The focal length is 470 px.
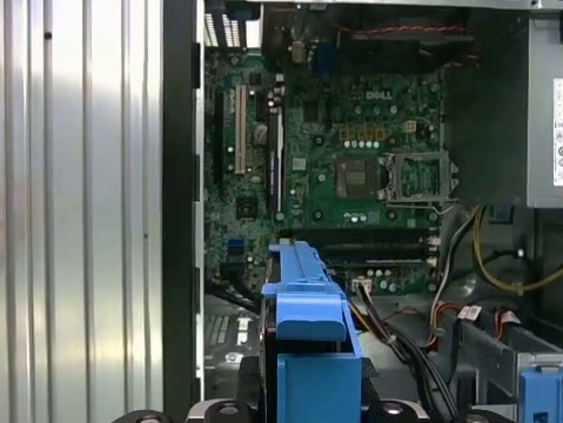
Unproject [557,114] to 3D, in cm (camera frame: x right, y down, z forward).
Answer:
(20.0, -7.0, 33.6)

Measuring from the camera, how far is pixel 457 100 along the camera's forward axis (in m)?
0.45

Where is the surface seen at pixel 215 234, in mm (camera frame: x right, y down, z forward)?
(-66, 23, 465)

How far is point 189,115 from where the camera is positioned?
30.7 centimetres

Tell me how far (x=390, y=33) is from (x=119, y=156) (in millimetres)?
296

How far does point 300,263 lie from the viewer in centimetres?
18.2

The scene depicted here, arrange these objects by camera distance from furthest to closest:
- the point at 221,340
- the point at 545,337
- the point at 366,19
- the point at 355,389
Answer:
1. the point at 545,337
2. the point at 221,340
3. the point at 366,19
4. the point at 355,389

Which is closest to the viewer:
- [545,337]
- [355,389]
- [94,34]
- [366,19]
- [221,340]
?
[355,389]

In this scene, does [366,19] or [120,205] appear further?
[120,205]

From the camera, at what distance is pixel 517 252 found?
0.49 metres

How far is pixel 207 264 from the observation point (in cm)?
46.5

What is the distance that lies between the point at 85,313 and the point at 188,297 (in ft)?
0.74

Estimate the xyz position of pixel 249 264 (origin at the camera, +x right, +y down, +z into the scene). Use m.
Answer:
(-0.031, 0.052, 0.460)

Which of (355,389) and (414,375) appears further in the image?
(414,375)

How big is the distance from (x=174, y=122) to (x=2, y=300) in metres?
0.32

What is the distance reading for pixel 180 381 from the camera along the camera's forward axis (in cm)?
31.3

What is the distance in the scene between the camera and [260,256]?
18.47 inches

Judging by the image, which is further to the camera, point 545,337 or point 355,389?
point 545,337

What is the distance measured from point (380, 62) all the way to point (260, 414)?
0.32 metres

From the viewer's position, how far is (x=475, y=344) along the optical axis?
1.317 ft

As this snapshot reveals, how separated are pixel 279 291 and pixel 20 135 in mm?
440

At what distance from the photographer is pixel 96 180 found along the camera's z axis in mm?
477

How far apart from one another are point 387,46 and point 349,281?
0.744ft
